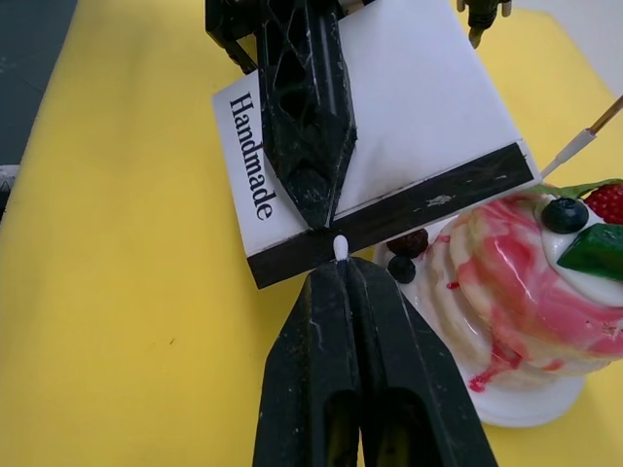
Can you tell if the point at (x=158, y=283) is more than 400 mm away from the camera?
Nope.

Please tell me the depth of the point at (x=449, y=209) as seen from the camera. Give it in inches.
4.0 in or so.

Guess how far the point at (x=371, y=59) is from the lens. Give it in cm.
Roughly 11.9 cm.

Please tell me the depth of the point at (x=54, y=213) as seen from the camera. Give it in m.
The point at (x=54, y=213) sits about 0.174 m away.

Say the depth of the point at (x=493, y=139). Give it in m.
Approximately 0.101 m.

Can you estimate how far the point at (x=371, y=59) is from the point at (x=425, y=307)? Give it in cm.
About 11.4 cm apart.

